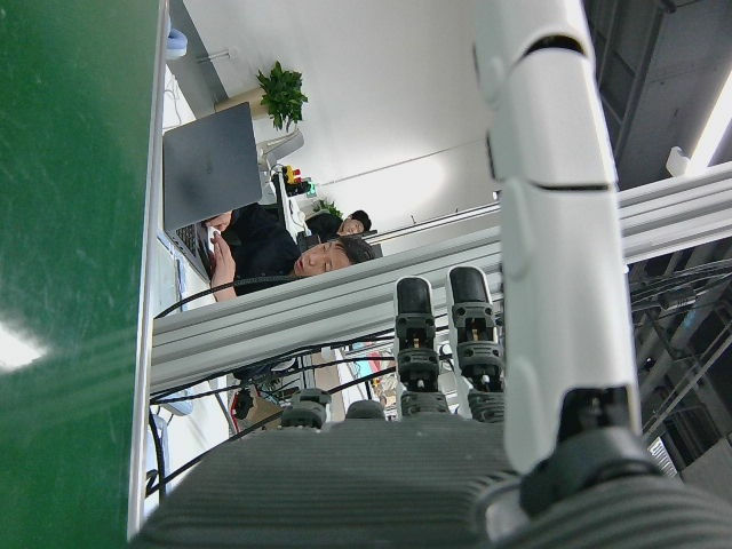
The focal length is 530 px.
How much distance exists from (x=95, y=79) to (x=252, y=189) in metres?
0.793

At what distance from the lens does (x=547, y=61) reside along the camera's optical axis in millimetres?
75

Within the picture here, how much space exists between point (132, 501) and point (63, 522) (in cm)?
5.8

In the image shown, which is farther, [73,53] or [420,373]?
[73,53]

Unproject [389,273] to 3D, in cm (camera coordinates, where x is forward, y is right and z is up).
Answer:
(48.6, 2.0, 0.4)

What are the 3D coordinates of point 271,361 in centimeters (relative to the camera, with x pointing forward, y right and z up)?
(47.5, -8.6, -7.5)

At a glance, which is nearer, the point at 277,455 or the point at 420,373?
the point at 277,455

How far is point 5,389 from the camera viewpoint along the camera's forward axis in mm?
199

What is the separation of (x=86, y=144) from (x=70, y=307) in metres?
0.112

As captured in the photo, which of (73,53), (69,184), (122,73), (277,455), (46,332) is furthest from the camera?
(122,73)

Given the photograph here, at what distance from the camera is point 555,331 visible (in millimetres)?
66

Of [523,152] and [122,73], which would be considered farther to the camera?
[122,73]

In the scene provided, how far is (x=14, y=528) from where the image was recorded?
0.613ft

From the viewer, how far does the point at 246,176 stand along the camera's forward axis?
1163 mm

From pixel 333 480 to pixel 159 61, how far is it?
54.2cm

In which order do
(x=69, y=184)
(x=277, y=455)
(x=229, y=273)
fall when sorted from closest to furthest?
(x=277, y=455)
(x=69, y=184)
(x=229, y=273)

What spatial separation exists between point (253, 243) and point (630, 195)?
134.5 centimetres

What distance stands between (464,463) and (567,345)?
28 mm

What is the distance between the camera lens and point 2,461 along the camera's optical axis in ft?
0.618

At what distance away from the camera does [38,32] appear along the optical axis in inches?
11.37

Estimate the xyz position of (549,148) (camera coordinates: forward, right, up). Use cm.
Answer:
(7.1, 2.4, 1.7)

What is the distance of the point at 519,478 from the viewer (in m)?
0.075

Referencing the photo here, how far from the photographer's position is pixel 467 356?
20.8cm
